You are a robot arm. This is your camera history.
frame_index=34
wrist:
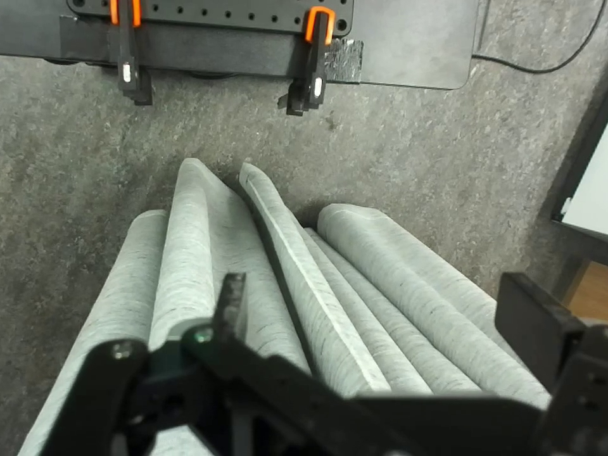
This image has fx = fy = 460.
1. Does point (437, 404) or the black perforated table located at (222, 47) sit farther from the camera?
The black perforated table located at (222, 47).
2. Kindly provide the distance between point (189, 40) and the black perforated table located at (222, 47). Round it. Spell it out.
Four centimetres.
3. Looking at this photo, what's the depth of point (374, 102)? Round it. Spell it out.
One hundred thirty-six centimetres.
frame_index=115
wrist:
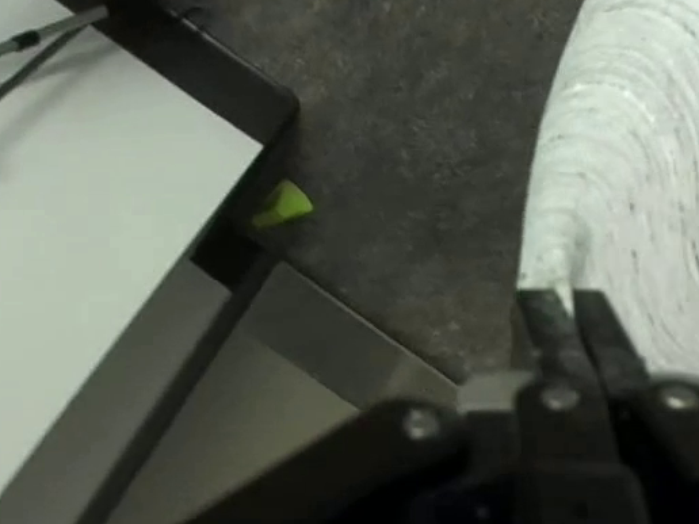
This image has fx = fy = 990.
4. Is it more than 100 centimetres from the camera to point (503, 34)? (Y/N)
Y.
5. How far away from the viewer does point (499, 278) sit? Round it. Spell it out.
One hundred ninety-eight centimetres.
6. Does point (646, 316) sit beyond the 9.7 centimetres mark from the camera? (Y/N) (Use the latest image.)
Y.
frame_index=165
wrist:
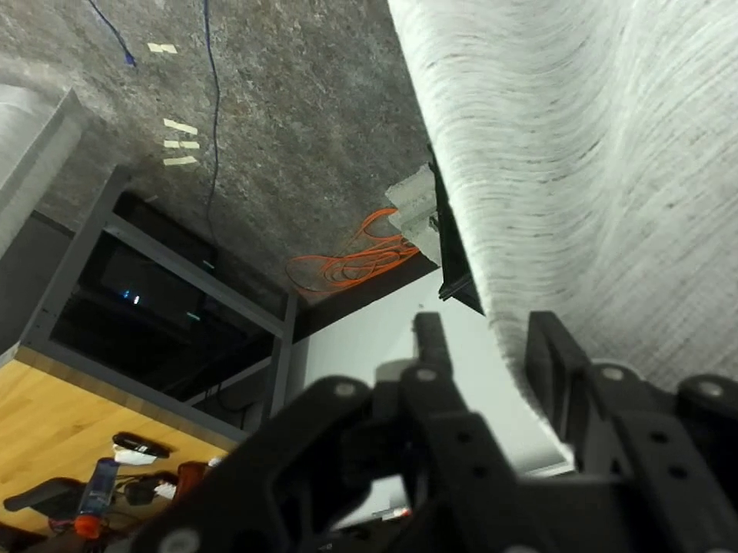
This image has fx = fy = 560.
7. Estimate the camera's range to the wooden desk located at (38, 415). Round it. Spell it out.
One hundred eighty-eight centimetres.
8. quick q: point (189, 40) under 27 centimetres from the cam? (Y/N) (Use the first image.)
N.
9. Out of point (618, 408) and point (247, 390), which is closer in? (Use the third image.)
Point (618, 408).
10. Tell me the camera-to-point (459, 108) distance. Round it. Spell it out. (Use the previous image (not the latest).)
One hundred seventy-six centimetres.
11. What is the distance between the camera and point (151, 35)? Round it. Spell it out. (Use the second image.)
One hundred eighty-one centimetres.
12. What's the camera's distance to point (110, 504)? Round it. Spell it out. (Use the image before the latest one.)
One hundred seventy-five centimetres.
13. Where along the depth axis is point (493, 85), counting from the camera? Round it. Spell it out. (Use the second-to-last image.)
One hundred seventy centimetres.
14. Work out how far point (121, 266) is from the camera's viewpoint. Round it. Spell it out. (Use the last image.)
Two hundred nine centimetres.
